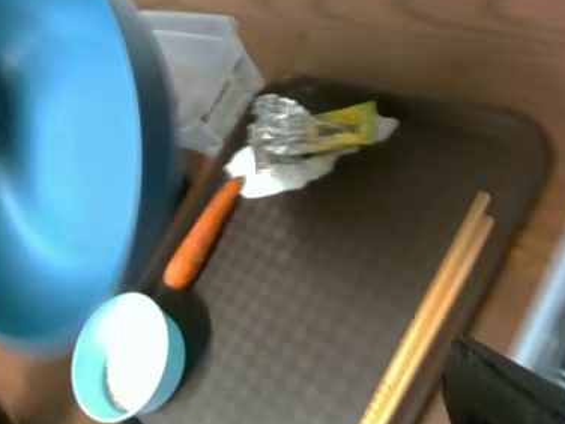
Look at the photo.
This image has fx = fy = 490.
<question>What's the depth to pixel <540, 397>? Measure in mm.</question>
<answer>80 millimetres</answer>
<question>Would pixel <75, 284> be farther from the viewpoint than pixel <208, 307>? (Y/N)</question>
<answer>N</answer>
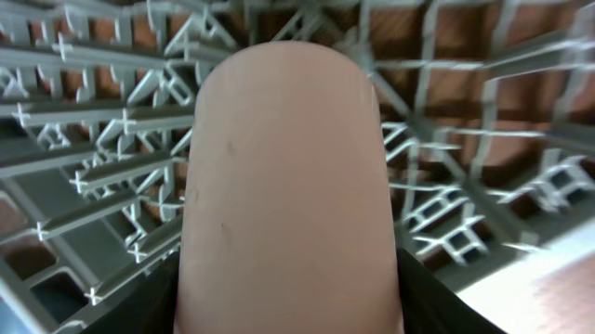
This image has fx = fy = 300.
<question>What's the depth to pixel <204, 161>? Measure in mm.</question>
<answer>88 millimetres</answer>
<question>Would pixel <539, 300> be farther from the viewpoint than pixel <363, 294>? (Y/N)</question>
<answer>Y</answer>
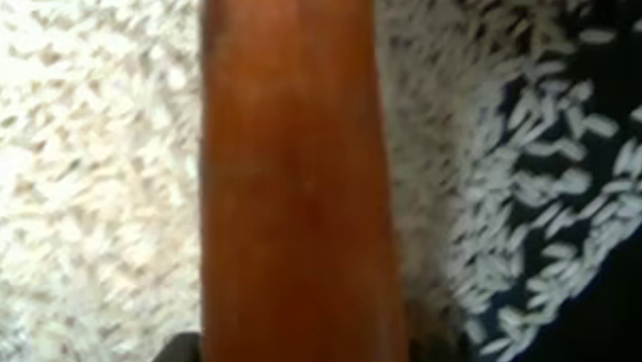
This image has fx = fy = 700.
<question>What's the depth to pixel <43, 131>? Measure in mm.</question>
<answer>132 millimetres</answer>
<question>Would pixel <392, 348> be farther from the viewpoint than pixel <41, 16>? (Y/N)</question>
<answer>N</answer>
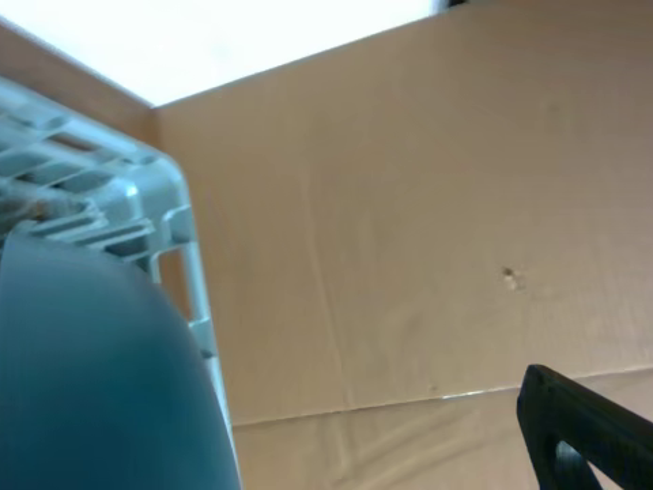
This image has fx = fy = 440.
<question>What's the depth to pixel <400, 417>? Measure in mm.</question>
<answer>483 millimetres</answer>
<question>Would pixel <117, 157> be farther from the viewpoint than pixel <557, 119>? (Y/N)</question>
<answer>N</answer>
